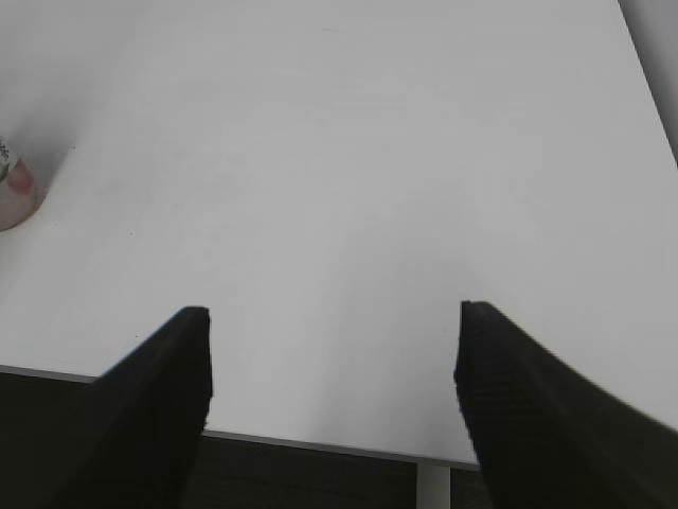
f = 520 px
The off-center distance of the bottle from the gripper centerline is 23 centimeters to the left.
The z-distance from the camera to the bottle is 39 centimeters.
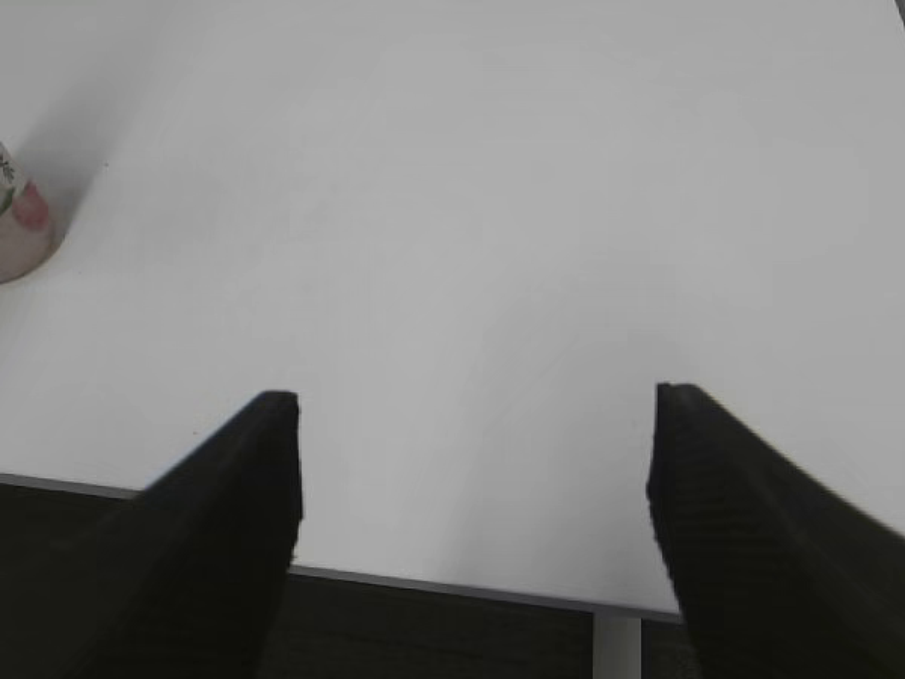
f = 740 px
The off-center distance of the bottle from the gripper centerline is 23 centimeters to the left.
The z-distance from the camera to the bottle is 39 centimeters.
